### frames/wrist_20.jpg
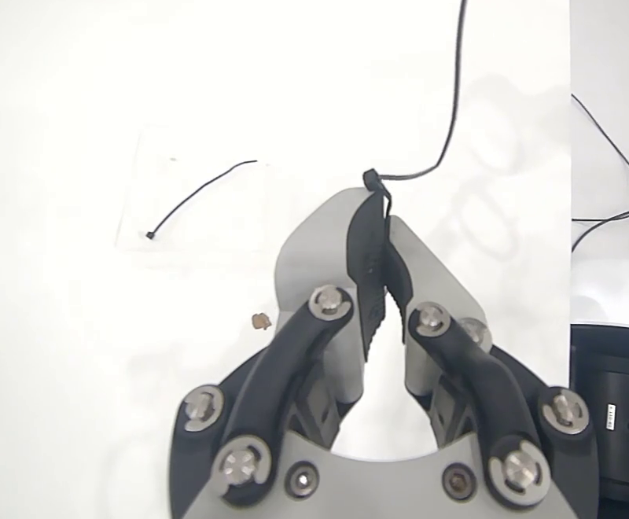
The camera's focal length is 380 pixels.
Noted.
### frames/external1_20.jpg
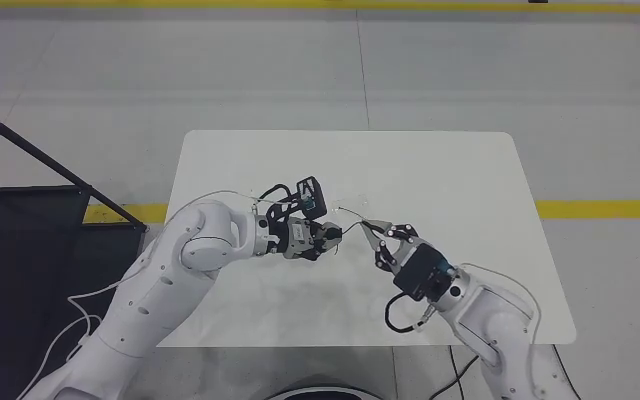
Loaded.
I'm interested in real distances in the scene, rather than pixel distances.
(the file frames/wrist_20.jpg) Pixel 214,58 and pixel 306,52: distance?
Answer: Straight-line distance, pixel 214,58 to pixel 306,52: 8.5 cm.
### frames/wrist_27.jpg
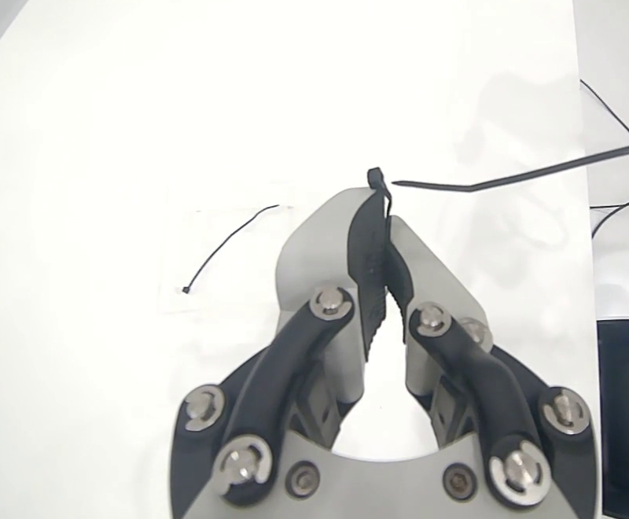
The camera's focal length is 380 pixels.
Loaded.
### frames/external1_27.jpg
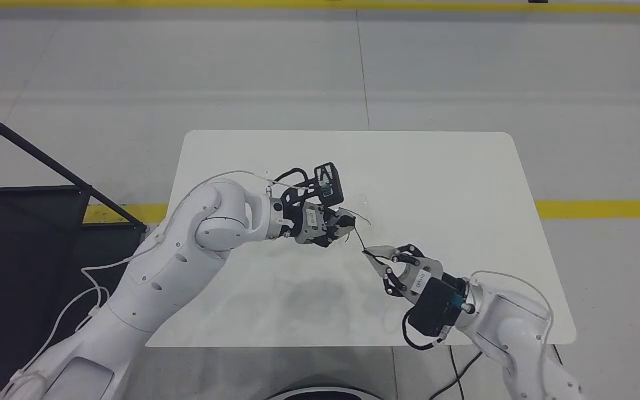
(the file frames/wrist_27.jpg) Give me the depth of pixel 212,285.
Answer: Judging by eye, pixel 212,285 is 30.8 cm from the camera.
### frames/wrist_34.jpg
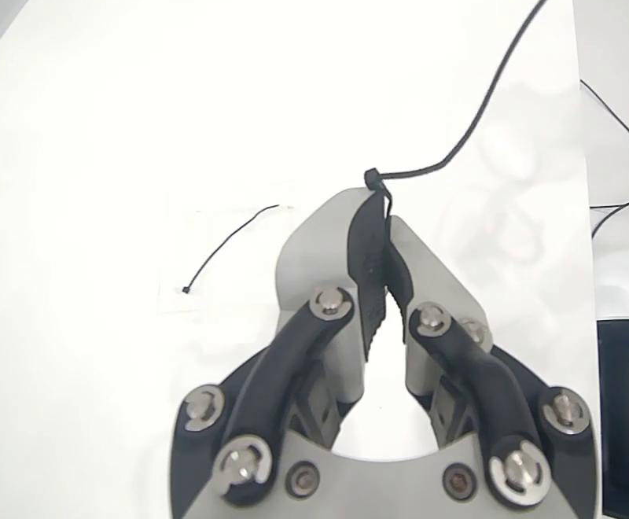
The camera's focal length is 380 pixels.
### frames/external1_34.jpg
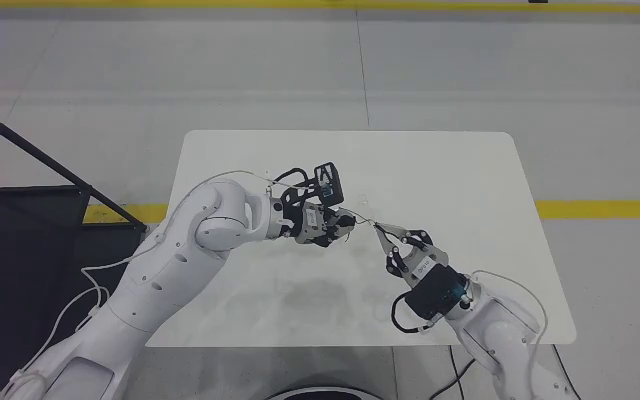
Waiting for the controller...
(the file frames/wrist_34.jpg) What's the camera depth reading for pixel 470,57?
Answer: The camera sees pixel 470,57 at a depth of 36.4 cm.
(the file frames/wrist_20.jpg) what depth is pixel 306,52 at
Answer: The depth at pixel 306,52 is 34.7 cm.
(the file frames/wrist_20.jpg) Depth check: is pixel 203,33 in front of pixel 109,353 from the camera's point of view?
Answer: no
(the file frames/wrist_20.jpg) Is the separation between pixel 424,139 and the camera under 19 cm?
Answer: no
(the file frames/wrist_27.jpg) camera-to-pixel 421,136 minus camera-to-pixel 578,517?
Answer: The additional distance from the camera to pixel 421,136, beyond pixel 578,517, is 28.3 cm.
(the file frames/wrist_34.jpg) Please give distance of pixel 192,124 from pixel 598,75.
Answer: The real-world distance between pixel 192,124 and pixel 598,75 is approximately 139.4 cm.
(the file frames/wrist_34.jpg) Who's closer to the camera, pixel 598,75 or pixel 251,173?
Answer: For pixel 598,75 versus pixel 251,173, closer to the camera is pixel 251,173.
